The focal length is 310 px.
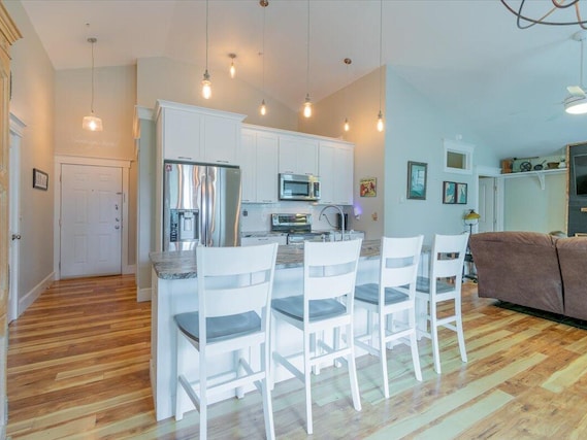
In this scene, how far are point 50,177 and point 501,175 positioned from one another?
8.64 metres

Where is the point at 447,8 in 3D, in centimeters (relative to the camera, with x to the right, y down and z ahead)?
(170, -234, 345)

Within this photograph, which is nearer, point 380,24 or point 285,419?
point 285,419

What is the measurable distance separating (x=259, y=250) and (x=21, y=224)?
11.7ft

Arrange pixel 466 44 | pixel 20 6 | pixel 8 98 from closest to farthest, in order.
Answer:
pixel 8 98 < pixel 20 6 < pixel 466 44

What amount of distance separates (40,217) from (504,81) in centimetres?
687

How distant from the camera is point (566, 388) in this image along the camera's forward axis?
2116mm

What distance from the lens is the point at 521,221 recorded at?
7.30m

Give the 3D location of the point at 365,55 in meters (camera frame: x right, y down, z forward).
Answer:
(1.03, -2.35, 4.46)

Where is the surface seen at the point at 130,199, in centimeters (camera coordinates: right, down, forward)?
(-299, -38, 581)

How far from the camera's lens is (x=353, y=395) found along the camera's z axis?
1.89 m

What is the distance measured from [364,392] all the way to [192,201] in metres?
2.84

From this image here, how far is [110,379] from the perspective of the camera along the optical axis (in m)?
2.22

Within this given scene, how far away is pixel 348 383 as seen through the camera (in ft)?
7.14

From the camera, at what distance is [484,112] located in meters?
5.43

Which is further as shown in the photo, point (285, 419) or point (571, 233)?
point (571, 233)

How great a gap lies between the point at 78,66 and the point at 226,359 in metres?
5.44

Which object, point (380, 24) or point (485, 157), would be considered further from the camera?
point (485, 157)

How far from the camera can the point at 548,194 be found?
6847 mm

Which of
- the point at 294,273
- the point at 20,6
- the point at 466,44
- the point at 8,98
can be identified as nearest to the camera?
the point at 8,98

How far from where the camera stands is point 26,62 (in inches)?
143

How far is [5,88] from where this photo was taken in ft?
4.84

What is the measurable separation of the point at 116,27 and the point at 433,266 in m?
4.71
